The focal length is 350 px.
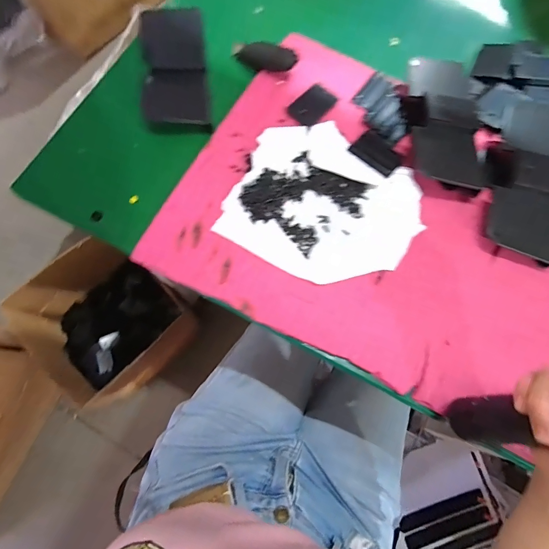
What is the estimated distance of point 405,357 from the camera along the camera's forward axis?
0.327 meters

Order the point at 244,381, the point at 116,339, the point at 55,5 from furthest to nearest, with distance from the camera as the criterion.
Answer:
the point at 55,5
the point at 116,339
the point at 244,381

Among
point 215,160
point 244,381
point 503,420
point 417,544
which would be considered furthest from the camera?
point 417,544

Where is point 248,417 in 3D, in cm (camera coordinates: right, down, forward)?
(-3.8, 20.6, 51.2)

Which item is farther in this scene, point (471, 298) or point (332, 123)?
point (332, 123)

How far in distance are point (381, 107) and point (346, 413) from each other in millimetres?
424

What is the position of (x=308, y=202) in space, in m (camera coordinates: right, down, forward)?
(0.035, -0.075, 0.367)

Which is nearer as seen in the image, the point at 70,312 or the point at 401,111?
the point at 401,111

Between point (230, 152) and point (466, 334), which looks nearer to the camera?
point (466, 334)

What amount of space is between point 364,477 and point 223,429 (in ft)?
0.664

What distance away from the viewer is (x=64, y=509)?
3.200ft

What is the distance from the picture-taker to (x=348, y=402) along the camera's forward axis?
0.543 meters

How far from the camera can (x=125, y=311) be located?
107.9cm

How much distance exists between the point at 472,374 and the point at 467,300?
0.070 meters

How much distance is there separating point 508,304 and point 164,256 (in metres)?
0.341

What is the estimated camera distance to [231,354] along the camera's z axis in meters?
0.570

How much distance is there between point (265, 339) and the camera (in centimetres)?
55.1

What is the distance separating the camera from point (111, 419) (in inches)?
41.07

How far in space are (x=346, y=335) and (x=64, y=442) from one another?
104.3 centimetres

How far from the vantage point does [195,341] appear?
1051mm

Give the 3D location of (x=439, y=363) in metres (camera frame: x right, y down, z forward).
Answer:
(0.153, 0.083, 0.327)

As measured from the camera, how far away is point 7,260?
107.8cm

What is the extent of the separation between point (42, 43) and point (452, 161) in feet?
5.277
